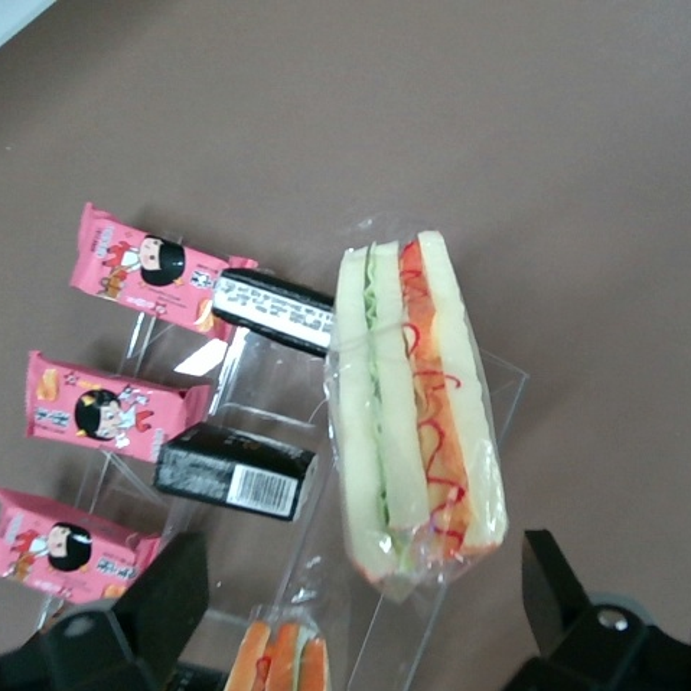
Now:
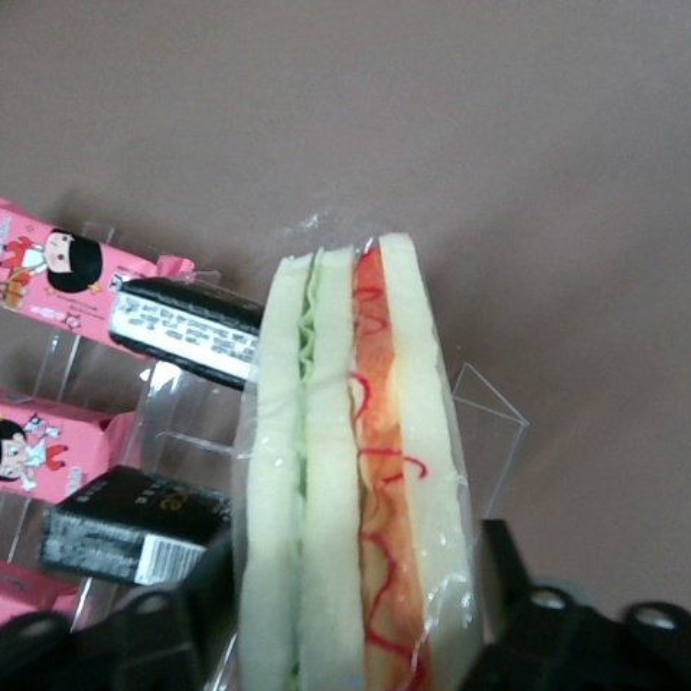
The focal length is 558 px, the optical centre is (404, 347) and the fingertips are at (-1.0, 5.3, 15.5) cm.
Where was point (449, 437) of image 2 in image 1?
[474, 364]
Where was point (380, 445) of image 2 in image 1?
[427, 368]
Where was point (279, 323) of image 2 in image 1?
[349, 292]
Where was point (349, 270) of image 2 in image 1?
[396, 257]
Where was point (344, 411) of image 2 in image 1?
[401, 348]
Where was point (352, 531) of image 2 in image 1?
[413, 418]
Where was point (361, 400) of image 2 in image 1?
[413, 341]
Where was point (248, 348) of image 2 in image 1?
[317, 319]
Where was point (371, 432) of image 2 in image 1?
[421, 361]
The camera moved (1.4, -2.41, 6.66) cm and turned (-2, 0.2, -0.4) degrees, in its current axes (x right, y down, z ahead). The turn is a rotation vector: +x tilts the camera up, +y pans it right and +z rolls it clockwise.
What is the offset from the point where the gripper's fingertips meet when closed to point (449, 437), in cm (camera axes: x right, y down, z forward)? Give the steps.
Match in image 1: (474, 364)
Lens distortion: small
Without the rotation = (474, 364) rotated by (2, -0.2, 0.4) degrees = (472, 345)
Parallax in y = 345 - 437 = -92 px
Pixels from centre = 345 - 347 = -2 px
Depth = (focal length × move down - pixels from centre × move ahead) / parallax = (558 × (-2.41) - (-2) × 6.66) / (-92) = (-1344.78 - (-13.32)) / (-92) = -1331.46 / (-92) = 14.5 cm
Right of the camera = (x - centre x) × depth / focal length = (449 - 404) × 14.5 / 558 = 1.2 cm
Down from the camera = (y - centre y) × depth / focal length = (437 - 347) × 14.5 / 558 = 2.3 cm
From the fingertips = (right, down, depth) - fingertips = (1.2, 2.3, 14.5) - (-1.0, 5.3, 15.5) = (2.2, -3.0, -1.0) cm
Between the fingers? no
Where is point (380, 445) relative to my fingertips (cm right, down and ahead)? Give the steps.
Match in image 1: (427, 368)
Lens distortion: small
Without the rotation = (427, 368) rotated by (2, -0.2, 0.4) degrees = (425, 349)
Parallax in y = 349 - 445 = -96 px
Pixels from centre = 349 - 347 = 2 px
Depth = (focal length × move down - pixels from centre × move ahead) / parallax = (558 × (-2.41) - 2 × 6.66) / (-96) = (-1344.78 - 13.32) / (-96) = -1358.1 / (-96) = 14.1 cm
Right of the camera = (x - centre x) × depth / focal length = (380 - 404) × 14.1 / 558 = -0.6 cm
Down from the camera = (y - centre y) × depth / focal length = (445 - 347) × 14.1 / 558 = 2.5 cm
From the fingertips = (right, down, depth) - fingertips = (-0.6, 2.5, 14.1) - (-1.0, 5.3, 15.5) = (0.4, -2.8, -1.4) cm
Between the fingers? no
